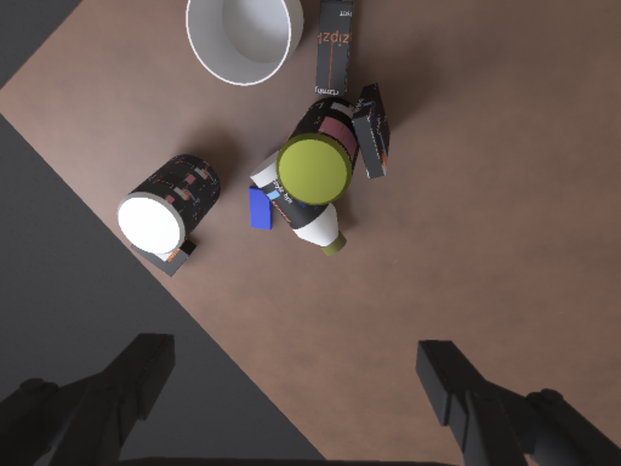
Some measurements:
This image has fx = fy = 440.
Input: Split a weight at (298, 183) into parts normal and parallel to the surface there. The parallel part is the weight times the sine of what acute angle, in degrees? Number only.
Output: 0
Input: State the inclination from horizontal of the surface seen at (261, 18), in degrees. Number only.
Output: 0
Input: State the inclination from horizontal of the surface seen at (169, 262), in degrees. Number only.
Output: 0
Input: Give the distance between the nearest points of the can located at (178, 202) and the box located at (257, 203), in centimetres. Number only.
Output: 3.7
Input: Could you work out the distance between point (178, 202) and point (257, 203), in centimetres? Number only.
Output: 10.9
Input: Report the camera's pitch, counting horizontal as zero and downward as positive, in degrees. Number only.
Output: 57
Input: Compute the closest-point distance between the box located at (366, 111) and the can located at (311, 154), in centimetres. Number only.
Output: 0.9
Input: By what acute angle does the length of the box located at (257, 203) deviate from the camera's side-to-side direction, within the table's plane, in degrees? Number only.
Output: 89
